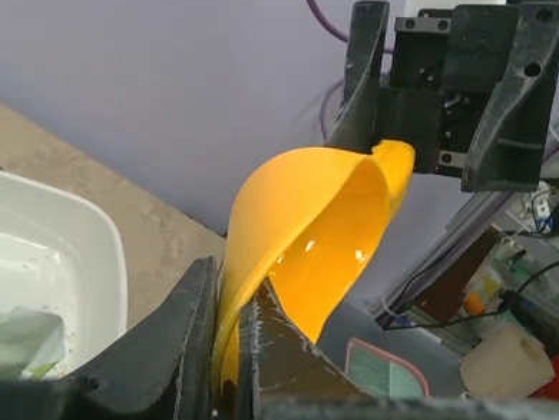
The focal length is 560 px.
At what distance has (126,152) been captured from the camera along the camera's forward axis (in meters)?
0.907

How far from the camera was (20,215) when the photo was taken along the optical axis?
2.178 feet

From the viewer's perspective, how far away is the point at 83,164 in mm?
852

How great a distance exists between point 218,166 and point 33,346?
22.84 inches

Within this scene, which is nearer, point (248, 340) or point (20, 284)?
point (248, 340)

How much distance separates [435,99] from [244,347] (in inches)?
10.72

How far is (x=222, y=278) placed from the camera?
0.132 meters

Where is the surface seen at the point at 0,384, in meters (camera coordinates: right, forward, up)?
(-0.017, 0.034, -0.011)

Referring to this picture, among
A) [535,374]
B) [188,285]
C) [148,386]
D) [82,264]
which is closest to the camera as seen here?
[148,386]

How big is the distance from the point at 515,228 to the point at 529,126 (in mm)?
629

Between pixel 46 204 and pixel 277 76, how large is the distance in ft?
1.205

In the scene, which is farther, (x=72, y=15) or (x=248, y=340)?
(x=72, y=15)

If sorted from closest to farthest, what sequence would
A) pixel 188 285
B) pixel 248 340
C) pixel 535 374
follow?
1. pixel 248 340
2. pixel 188 285
3. pixel 535 374

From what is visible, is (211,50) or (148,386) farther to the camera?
(211,50)

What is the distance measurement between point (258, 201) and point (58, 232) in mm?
595

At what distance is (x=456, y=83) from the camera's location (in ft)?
1.062

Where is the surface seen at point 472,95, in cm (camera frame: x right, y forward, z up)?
(11.3, 32.7, 6.7)

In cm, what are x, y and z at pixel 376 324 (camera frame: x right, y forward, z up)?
(16.3, 96.0, -19.3)

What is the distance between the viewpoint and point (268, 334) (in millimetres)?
96

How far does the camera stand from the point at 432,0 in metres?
0.335

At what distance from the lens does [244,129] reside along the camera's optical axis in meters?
0.862

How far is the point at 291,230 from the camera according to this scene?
0.132 metres

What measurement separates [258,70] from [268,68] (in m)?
0.016
